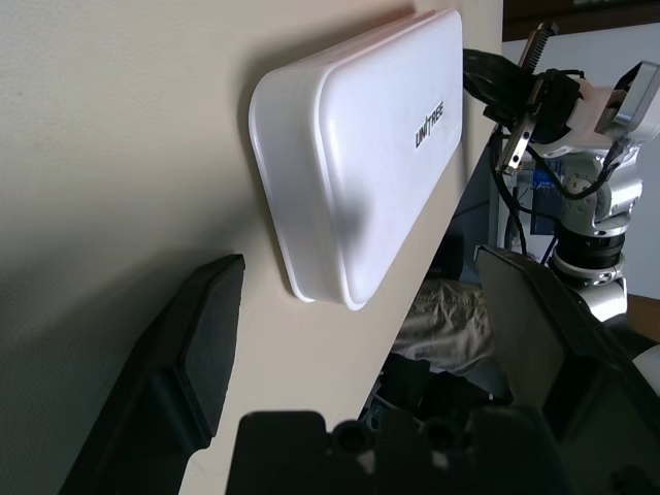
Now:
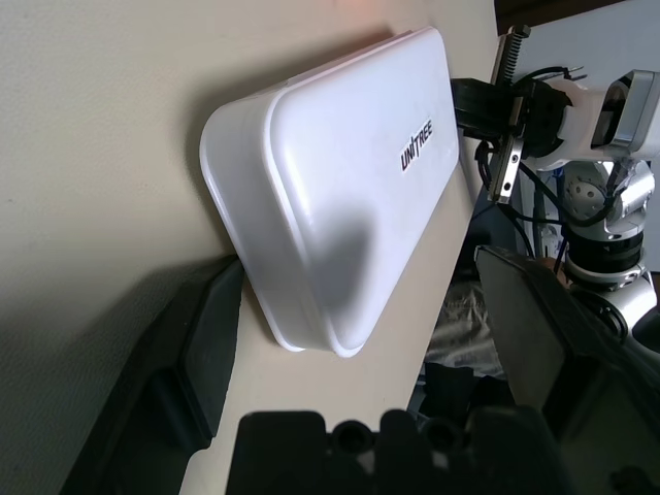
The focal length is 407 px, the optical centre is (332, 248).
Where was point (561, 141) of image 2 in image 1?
[568, 129]
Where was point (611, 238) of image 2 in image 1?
[596, 234]
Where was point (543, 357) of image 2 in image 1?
on the gripper
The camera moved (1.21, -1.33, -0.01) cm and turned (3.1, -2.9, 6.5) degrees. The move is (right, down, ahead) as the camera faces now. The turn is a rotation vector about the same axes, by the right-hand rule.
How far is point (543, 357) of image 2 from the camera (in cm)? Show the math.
Same point in image 1: it moves with the camera, so can't triangulate
Depth by eye ≈ 8.4 cm
